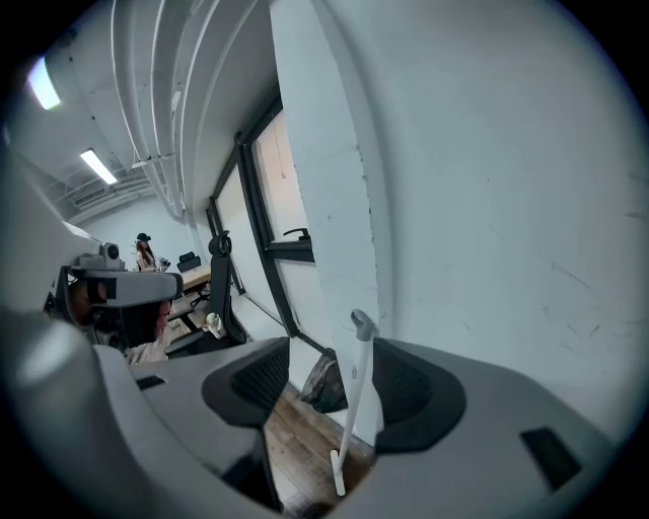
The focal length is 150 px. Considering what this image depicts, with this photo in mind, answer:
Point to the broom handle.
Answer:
[352,406]

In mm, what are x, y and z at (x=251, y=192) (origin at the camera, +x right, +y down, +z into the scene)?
(-515, -492, 935)

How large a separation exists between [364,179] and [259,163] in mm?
1065

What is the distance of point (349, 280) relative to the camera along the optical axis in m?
0.205

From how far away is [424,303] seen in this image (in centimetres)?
18.1

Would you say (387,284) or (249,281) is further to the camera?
(249,281)

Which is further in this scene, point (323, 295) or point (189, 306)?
point (189, 306)

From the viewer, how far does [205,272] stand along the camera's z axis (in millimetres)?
1711

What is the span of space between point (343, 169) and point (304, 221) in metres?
0.641

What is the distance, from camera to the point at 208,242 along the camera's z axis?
282.9 centimetres

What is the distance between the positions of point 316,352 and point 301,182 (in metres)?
1.227

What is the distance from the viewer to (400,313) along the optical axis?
8.32 inches

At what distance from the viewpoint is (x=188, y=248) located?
290.3 centimetres

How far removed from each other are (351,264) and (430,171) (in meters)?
0.140

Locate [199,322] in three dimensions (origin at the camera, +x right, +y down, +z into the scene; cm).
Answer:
(-198.9, 92.6, 188.7)

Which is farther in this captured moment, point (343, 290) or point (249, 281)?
point (249, 281)

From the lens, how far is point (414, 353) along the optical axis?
6.4cm

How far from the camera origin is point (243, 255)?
1742 mm
